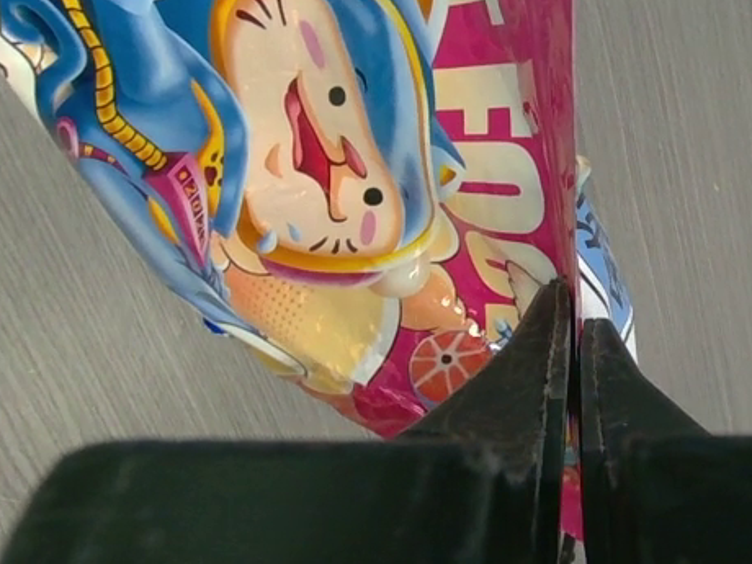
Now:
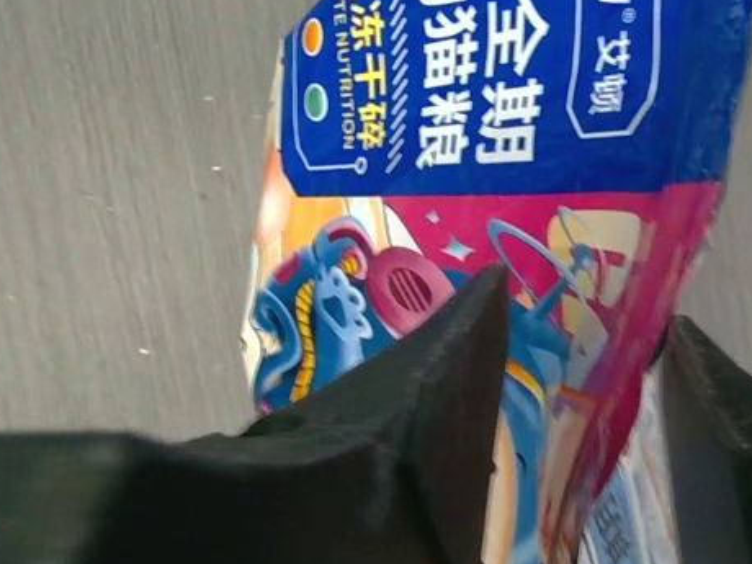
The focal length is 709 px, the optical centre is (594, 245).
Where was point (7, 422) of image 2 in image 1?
out of view
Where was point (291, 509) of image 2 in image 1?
on the gripper
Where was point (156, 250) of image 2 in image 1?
out of view
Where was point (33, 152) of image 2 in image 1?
out of view
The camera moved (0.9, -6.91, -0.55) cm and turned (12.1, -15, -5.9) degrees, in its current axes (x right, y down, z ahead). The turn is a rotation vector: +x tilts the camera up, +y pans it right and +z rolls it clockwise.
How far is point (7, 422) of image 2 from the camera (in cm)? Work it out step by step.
Same point in image 1: out of view, so can't triangulate
Depth by eye ≈ 32.2 cm
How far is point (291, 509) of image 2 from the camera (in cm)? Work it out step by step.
Same point in image 1: it moves with the camera, so can't triangulate
Depth by eye ≈ 4.6 cm
